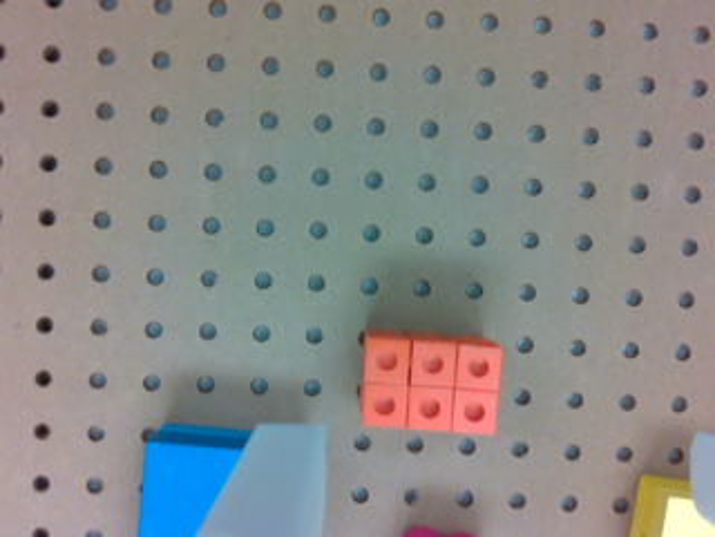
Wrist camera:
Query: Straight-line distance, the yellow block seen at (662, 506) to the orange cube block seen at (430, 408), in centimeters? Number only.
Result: 11.3
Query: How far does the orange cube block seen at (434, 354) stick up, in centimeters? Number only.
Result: 3.8
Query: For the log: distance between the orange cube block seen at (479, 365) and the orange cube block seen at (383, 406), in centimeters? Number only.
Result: 4.4
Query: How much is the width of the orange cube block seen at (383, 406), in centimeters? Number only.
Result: 1.9
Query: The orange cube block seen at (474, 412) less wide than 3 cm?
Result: Yes
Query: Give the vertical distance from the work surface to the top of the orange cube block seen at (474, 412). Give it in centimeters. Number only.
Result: 3.9
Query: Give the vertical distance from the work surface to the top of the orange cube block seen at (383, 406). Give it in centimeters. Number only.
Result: 3.8
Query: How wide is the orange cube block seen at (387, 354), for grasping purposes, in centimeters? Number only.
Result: 1.9
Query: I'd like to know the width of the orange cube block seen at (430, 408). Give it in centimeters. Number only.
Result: 1.9
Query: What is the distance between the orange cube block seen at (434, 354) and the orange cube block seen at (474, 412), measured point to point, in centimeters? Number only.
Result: 3.1
